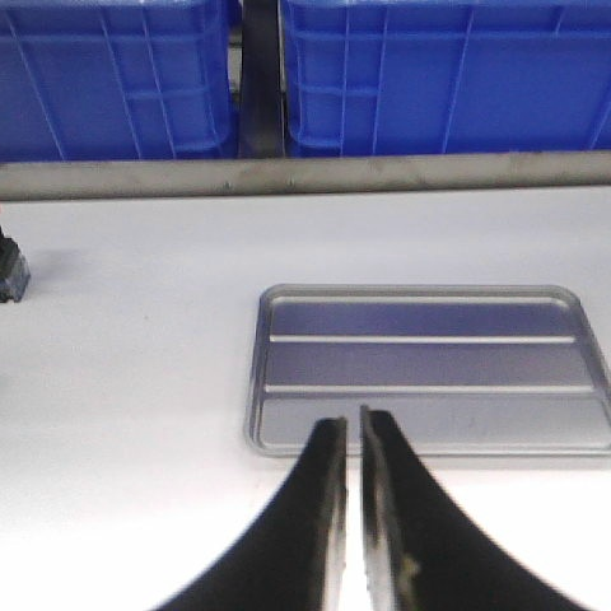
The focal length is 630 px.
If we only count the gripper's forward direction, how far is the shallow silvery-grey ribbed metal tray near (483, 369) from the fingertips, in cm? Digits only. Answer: 28.1
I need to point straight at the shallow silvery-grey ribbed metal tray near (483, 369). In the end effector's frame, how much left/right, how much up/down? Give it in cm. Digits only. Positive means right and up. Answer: 9.0, -12.7
